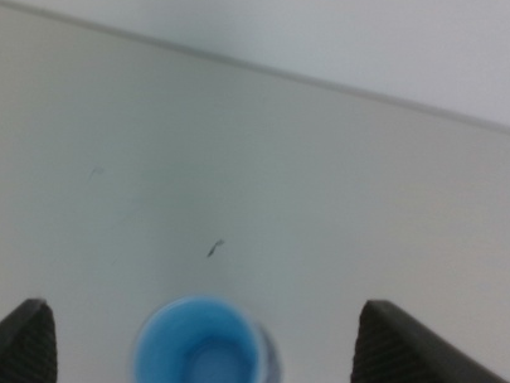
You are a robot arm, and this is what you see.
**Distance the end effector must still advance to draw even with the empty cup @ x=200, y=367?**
19.4 centimeters

